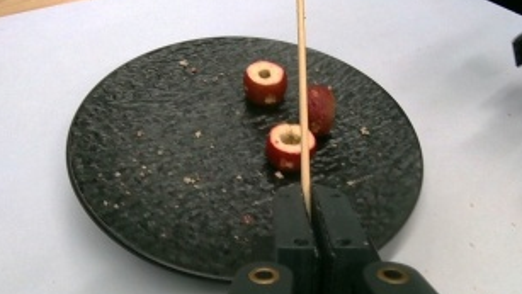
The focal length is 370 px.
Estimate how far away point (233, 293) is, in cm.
6.7
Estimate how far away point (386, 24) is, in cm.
37.9
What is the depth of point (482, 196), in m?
0.239
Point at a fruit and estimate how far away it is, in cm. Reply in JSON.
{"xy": [264, 73], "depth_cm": 25.3}
